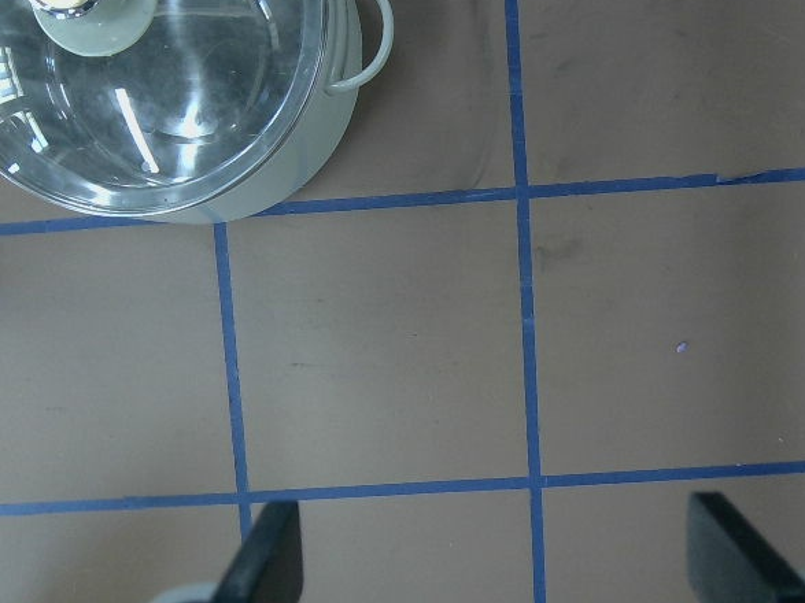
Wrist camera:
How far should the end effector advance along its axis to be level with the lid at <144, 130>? 0.279 m
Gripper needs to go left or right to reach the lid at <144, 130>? left
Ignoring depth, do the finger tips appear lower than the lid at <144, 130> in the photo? yes
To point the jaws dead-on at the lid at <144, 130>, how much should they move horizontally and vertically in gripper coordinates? left by 0.213 m; up by 0.130 m
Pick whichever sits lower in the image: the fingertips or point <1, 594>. point <1, 594>
